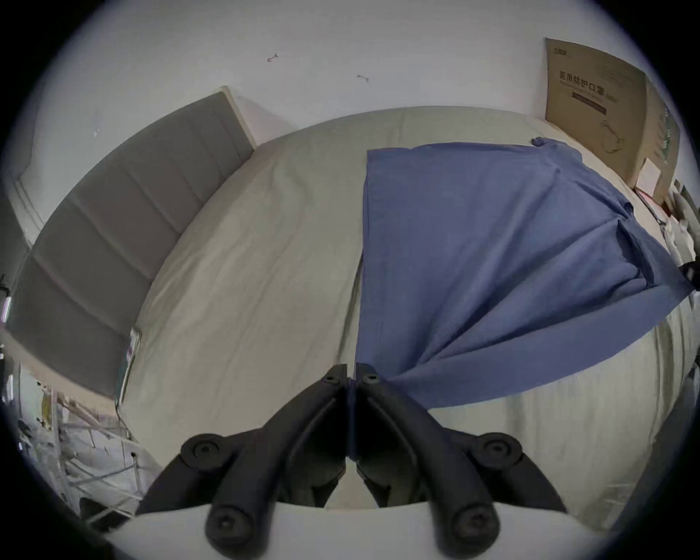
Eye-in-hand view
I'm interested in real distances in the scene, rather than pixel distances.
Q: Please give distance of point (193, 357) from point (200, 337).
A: About 3 centimeters.
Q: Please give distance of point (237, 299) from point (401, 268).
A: About 21 centimeters.
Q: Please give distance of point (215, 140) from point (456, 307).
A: About 91 centimeters.
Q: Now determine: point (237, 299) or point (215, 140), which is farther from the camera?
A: Point (215, 140).
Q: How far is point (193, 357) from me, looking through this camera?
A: About 21 centimeters.
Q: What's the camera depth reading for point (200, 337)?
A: About 23 centimeters.
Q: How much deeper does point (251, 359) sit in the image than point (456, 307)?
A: About 3 centimeters.
